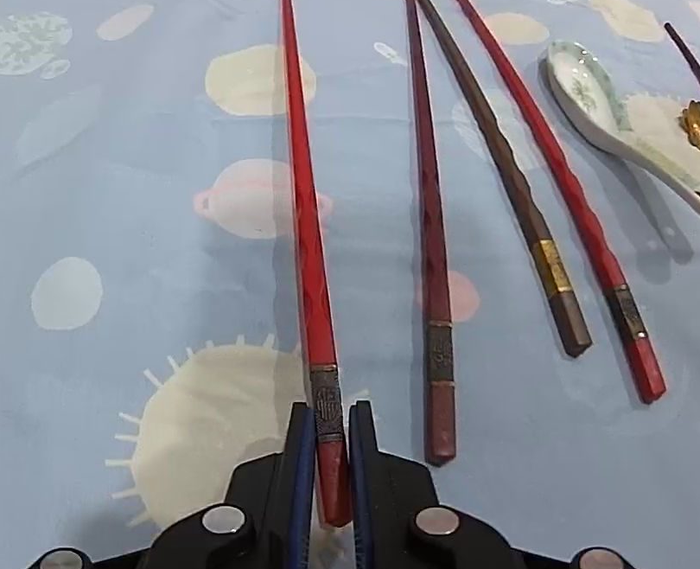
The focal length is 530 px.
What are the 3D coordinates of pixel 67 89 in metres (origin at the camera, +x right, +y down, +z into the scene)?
(-0.123, -0.085, 0.198)

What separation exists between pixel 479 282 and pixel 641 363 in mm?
61

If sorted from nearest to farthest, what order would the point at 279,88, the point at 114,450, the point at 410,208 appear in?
1. the point at 114,450
2. the point at 410,208
3. the point at 279,88

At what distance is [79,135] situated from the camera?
0.605 feet

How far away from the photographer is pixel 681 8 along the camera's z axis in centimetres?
29.1

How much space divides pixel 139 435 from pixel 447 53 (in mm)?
204

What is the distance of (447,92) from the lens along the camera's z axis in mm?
214

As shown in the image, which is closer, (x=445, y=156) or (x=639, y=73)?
(x=445, y=156)

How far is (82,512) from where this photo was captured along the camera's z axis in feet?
0.39

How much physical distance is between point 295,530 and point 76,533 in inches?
3.11

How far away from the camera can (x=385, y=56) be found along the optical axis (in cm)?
22.1

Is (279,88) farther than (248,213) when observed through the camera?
Yes

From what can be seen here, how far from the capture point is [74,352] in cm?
14.1

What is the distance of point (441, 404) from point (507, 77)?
0.511 ft

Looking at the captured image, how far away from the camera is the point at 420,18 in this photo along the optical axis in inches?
9.51

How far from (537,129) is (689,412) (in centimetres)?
12.5

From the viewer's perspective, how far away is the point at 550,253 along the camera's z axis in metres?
0.17

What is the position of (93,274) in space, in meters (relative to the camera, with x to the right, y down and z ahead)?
(-0.081, -0.003, 0.155)

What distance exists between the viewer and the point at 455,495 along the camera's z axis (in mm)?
132

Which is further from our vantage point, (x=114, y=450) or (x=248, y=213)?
(x=248, y=213)

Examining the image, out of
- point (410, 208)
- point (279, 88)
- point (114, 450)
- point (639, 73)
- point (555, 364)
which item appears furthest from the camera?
point (639, 73)

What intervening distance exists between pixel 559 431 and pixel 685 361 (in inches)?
2.35

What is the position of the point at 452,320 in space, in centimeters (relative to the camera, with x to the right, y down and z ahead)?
(3.1, 1.1, 16.0)
